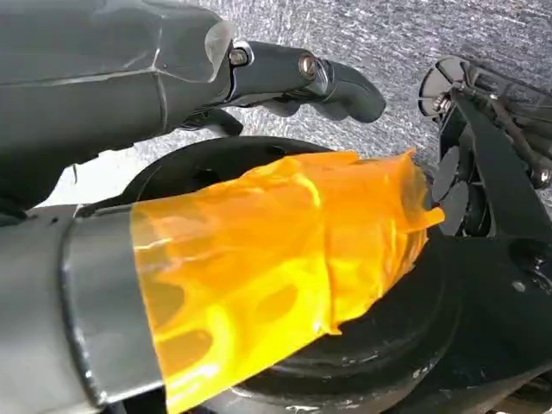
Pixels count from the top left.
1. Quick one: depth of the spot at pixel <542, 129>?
around 0.391 meters
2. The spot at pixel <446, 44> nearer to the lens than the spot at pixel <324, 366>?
no
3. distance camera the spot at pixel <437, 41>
around 0.435 meters
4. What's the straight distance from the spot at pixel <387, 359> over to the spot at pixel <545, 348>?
around 0.099 meters
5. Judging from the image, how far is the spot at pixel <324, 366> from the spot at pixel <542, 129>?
around 0.432 meters
